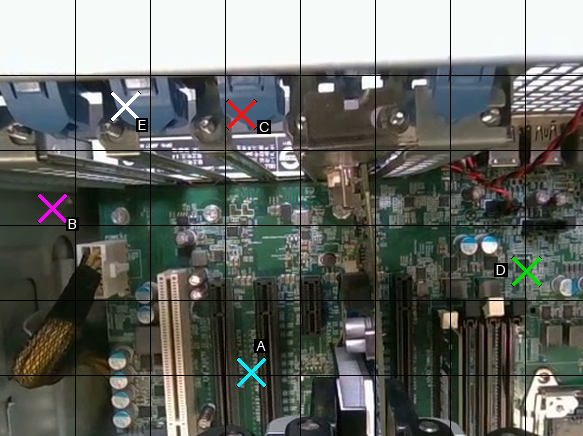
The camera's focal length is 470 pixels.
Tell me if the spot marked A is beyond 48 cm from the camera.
nope
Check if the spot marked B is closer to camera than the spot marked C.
nope
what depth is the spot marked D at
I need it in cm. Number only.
20.5
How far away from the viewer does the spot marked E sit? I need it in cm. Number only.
9.2
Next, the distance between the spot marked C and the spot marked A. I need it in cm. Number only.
15.3
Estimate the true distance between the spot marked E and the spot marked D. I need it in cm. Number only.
18.5
